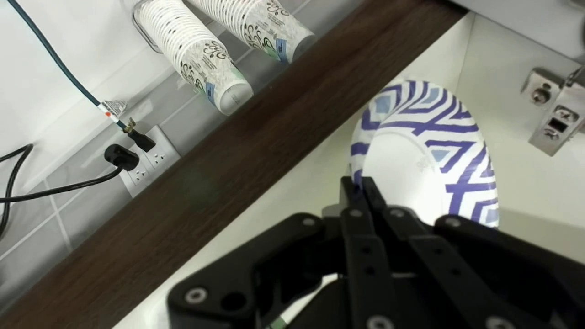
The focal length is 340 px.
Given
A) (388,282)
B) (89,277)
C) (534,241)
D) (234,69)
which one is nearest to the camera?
(388,282)

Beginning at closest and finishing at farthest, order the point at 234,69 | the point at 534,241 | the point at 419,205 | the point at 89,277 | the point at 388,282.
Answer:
the point at 388,282
the point at 89,277
the point at 419,205
the point at 534,241
the point at 234,69

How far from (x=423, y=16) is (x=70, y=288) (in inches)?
10.06

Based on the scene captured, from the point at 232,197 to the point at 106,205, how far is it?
1.843ft

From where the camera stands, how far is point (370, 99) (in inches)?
7.27

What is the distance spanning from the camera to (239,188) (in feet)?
0.60

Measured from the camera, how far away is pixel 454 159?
21.8 centimetres

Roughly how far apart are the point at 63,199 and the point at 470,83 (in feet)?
2.45

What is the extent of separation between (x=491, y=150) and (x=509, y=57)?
3.88 inches

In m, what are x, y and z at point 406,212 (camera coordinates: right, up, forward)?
(0.043, -0.018, 0.130)

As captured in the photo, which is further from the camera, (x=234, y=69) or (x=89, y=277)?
(x=234, y=69)

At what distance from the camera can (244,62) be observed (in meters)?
0.69

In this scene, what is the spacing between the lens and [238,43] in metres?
0.72

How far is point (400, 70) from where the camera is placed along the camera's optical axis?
187mm

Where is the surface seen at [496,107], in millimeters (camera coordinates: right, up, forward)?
(142, 41, 235)

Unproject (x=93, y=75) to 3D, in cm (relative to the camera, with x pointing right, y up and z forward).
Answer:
(-45.3, 20.3, 75.0)

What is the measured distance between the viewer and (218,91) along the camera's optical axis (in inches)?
19.52

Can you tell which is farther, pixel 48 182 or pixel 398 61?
pixel 48 182

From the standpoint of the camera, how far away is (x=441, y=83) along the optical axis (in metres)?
0.23

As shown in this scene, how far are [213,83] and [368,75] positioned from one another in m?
0.36

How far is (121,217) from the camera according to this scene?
198 mm

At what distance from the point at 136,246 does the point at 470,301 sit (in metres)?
0.17

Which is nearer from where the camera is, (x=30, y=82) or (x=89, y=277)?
(x=89, y=277)
